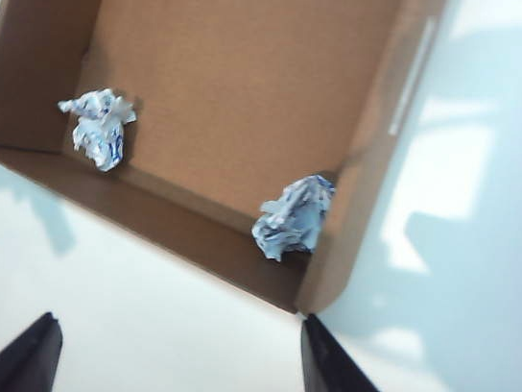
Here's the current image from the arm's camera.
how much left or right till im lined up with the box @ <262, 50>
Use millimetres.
right by 25 millimetres
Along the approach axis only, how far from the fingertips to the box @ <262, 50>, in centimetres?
about 15.7 centimetres
